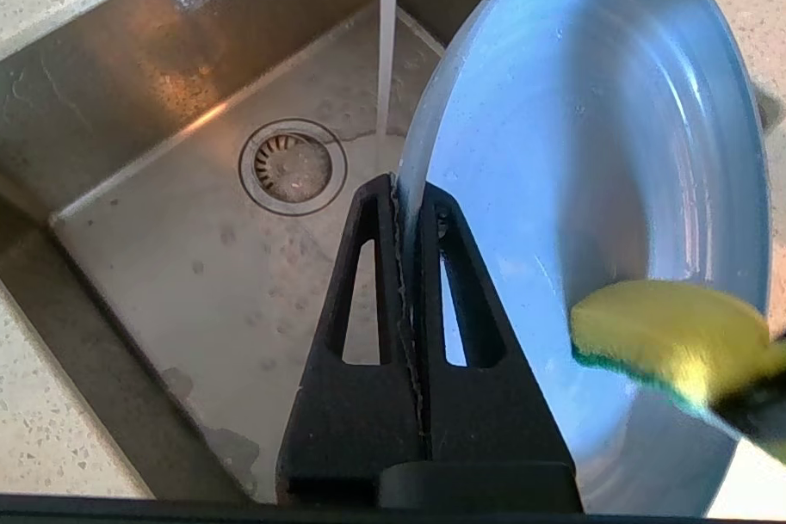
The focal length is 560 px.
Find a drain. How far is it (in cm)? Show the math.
Position in the image: (293, 155)
Edge pixels: (239, 167), (345, 167)
Size in pixels = 345 - 239 = 106 px
Real size ≈ 11.5 cm
Distance = focal length × real size / size in pixels = 560 × 11.5 / 106 = 60.8 cm
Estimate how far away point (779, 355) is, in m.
0.161
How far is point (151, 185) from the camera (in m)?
0.595
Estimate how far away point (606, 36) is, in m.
0.202
